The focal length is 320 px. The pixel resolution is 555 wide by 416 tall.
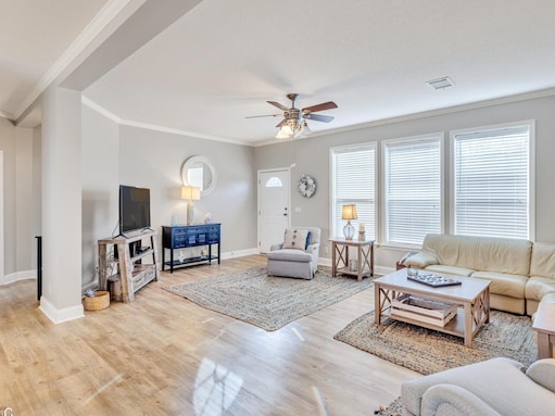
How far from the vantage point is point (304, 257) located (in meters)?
5.04

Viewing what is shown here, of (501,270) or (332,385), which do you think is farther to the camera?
(501,270)

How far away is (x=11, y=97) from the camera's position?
3.90 meters

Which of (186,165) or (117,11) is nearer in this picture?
(117,11)

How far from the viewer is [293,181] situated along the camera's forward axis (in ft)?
22.4

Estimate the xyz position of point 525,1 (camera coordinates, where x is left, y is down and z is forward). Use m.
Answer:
(-1.69, -1.41, 2.23)

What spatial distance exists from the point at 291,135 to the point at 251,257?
12.1 feet

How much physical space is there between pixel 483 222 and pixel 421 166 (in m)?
1.18

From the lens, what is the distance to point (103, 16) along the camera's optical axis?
2166 millimetres

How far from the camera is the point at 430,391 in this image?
134cm

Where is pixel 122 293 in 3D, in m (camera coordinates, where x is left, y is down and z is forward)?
(1.96, 1.08, 3.99)

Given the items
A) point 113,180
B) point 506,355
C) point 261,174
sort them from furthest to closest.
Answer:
1. point 261,174
2. point 113,180
3. point 506,355

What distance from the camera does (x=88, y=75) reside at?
9.45ft

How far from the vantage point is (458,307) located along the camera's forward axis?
358 cm

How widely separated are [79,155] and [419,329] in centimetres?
392

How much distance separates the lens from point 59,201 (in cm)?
324

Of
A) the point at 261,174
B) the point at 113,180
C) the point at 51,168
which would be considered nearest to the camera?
the point at 51,168

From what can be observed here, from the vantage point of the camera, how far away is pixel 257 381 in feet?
7.49

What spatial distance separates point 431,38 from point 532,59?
125 centimetres

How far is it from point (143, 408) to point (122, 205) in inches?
114

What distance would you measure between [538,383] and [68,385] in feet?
8.98

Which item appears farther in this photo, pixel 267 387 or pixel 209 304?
pixel 209 304

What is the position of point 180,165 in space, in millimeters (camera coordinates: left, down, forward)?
(1890, -828, 6157)
